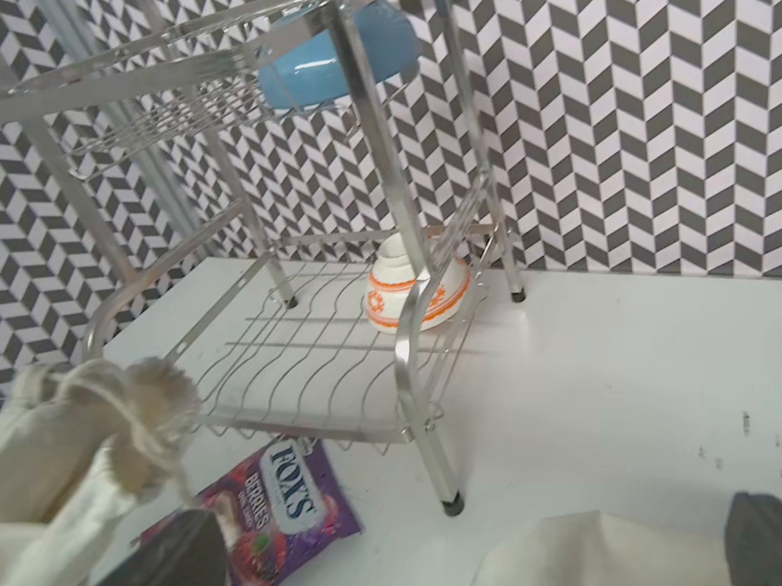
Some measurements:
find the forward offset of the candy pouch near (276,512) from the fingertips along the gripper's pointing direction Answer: Looks like 21.1 cm.
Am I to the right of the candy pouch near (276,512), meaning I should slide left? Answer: Yep
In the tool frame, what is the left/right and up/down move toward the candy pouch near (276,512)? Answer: Move 12.9 cm left and 29.3 cm down.
